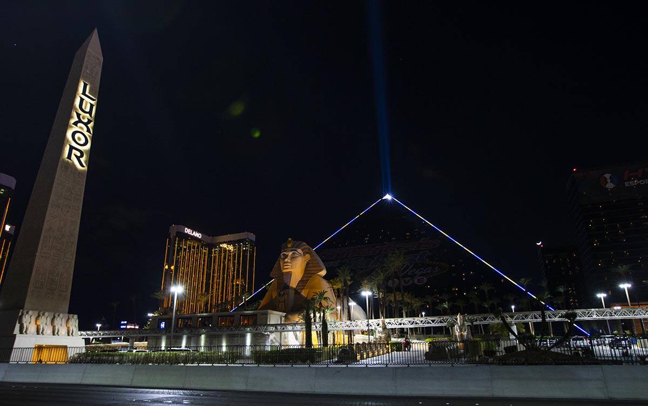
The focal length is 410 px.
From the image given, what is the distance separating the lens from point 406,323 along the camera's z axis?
4541cm

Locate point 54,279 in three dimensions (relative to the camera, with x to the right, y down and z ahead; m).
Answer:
(-18.60, 5.25, 28.33)

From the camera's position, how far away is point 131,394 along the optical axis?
14000 mm

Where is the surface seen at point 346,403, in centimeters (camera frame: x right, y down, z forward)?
(64, 562, 1150)

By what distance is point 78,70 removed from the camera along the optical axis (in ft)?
108

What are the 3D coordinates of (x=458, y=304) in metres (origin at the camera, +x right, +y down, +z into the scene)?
(24.61, 18.55, 75.06)

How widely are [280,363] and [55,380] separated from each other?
10.4m

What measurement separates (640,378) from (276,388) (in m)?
11.2

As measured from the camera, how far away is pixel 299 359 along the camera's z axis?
60.8ft

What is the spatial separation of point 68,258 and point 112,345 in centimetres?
3105

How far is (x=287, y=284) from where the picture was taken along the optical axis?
51531 mm

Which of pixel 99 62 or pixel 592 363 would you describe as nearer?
pixel 592 363

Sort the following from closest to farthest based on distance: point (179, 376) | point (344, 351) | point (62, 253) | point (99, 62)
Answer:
point (179, 376), point (344, 351), point (62, 253), point (99, 62)

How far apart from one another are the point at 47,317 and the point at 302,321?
26.3m

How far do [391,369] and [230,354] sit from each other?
25.3 ft

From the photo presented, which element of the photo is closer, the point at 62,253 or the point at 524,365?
the point at 524,365

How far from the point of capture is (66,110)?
3172cm

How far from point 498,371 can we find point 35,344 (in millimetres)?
27977

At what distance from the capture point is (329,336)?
50.1 m

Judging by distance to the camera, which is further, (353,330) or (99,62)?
(353,330)

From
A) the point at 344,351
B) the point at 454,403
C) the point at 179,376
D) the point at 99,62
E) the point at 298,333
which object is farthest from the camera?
the point at 298,333

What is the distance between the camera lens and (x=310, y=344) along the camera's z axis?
28766 mm

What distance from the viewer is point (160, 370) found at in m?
16.8
